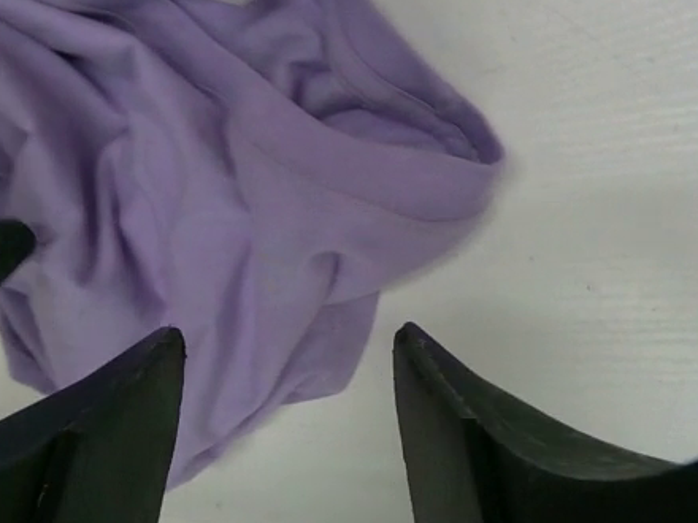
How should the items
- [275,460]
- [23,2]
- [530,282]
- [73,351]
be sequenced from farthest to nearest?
[275,460], [73,351], [23,2], [530,282]

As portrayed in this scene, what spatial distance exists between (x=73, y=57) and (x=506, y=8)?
0.18 m

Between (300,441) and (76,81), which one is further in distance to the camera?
(300,441)

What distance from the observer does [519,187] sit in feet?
0.70

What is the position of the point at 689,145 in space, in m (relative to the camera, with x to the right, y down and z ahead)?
(0.101, -0.035, 0.191)

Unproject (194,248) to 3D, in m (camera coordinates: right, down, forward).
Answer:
(-0.060, -0.005, 0.238)

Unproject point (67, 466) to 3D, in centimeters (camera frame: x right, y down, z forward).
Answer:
(-3.6, 2.7, 7.8)

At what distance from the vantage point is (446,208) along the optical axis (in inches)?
7.82

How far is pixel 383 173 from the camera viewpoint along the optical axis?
200mm

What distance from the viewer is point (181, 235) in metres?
0.24

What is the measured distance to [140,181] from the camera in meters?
0.25

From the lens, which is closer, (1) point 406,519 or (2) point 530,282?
(2) point 530,282

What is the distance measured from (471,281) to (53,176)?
0.16 meters

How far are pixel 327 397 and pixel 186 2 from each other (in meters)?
0.17

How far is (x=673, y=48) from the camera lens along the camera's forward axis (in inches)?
7.27

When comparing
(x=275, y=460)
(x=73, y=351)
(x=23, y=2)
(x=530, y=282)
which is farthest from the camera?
(x=275, y=460)

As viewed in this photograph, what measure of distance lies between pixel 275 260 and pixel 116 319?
0.312ft

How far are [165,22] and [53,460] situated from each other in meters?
0.21

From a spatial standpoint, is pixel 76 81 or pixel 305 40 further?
pixel 76 81

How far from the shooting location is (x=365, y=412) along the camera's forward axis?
27.2 centimetres

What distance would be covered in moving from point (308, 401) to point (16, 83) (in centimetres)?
17.9

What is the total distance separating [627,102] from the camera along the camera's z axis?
7.62 inches

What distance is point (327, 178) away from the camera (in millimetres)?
206
